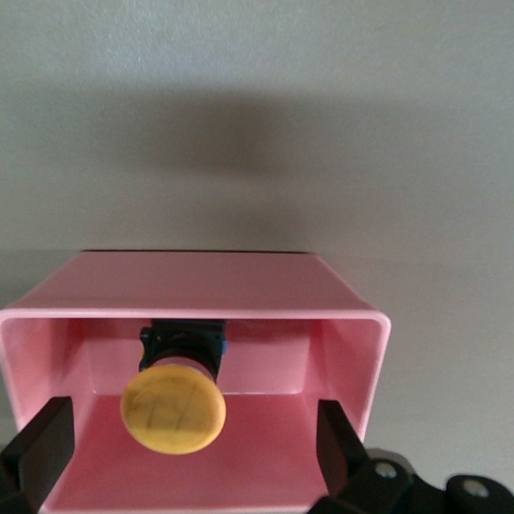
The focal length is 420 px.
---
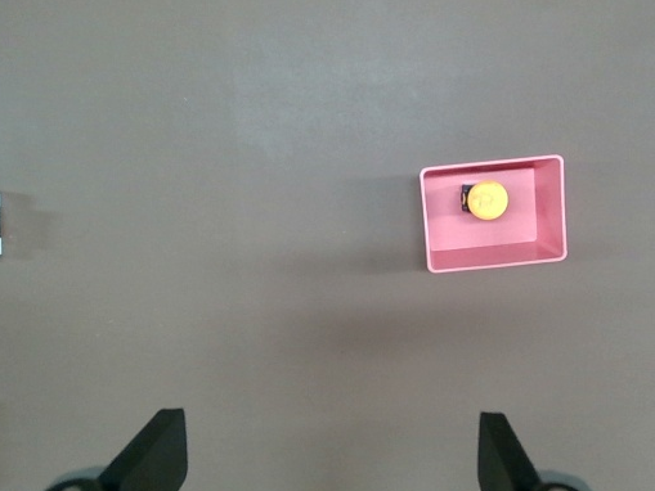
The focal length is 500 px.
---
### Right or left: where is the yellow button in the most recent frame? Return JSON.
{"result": "right"}

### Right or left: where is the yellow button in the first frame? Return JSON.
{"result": "left"}

